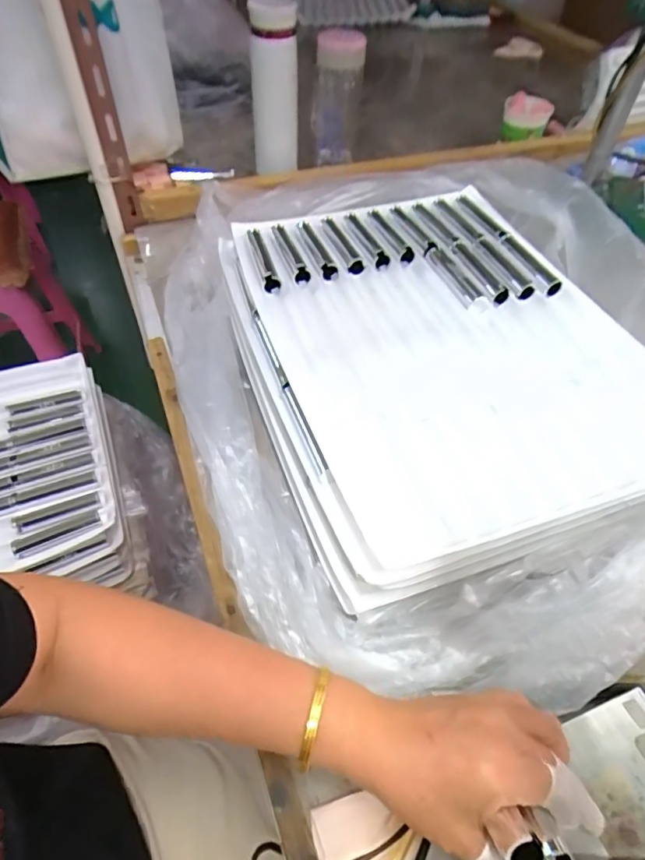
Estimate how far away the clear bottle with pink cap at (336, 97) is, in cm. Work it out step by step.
Opposite edges: (342, 28), (333, 164)
Real size: about 21.2 cm
Size in pixels = sqrt((342 - 333)^2 + (164 - 28)^2) = 136 px
Focal length: about 510 px
Distance = focal length * real size / size in pixels = 510 * 21.2 / 136 = 79.5 cm
